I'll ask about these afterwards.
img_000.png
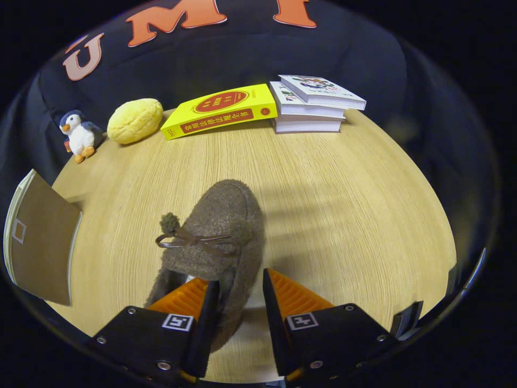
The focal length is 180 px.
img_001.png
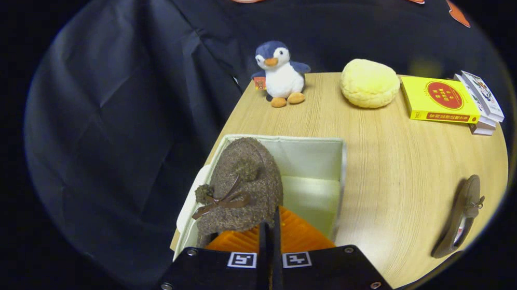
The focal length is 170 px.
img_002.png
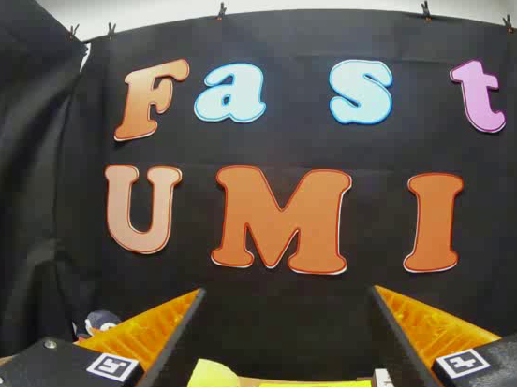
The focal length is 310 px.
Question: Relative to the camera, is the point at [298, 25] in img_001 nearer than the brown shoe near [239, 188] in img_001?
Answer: No.

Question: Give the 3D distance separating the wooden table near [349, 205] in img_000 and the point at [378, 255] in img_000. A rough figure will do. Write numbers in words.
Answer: Ten centimetres.

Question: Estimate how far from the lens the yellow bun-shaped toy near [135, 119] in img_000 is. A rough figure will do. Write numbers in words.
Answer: Thirty-three centimetres.

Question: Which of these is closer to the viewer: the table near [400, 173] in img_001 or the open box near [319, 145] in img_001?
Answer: The open box.

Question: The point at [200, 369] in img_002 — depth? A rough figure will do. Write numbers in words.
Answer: Sixty-one centimetres.

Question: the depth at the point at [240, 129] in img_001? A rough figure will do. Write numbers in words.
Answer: Fifty-seven centimetres.

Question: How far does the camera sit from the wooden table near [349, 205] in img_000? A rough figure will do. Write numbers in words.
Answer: Twenty-five centimetres.

